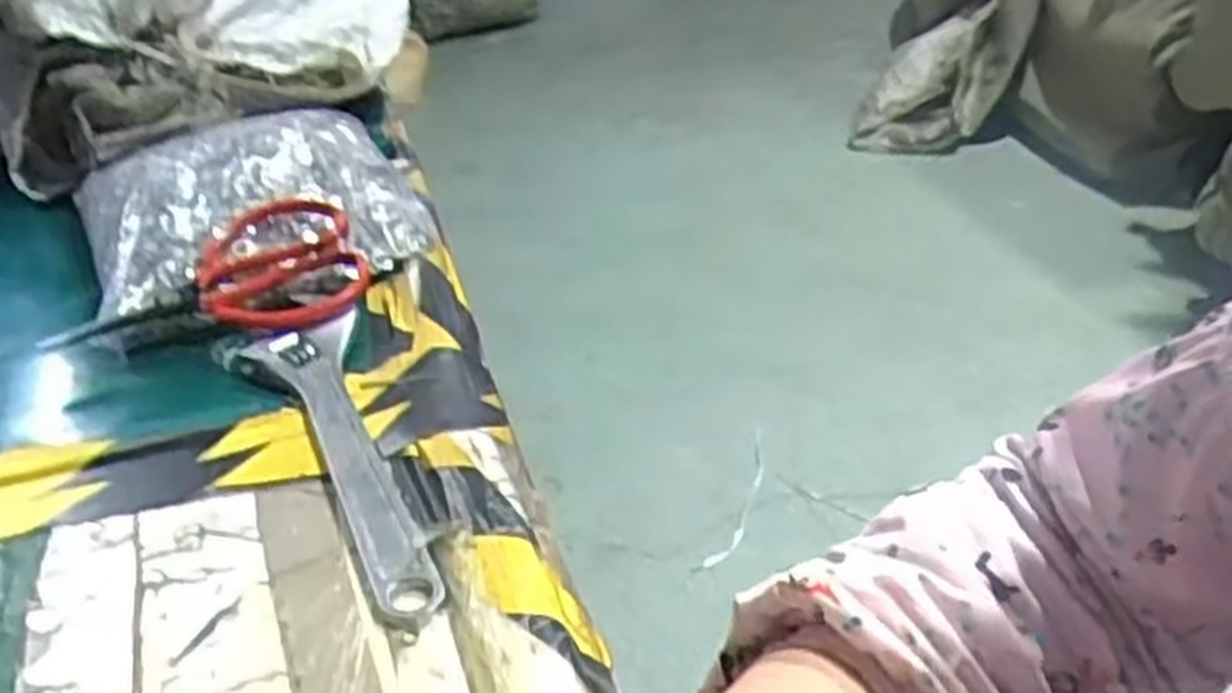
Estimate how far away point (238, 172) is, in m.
0.769
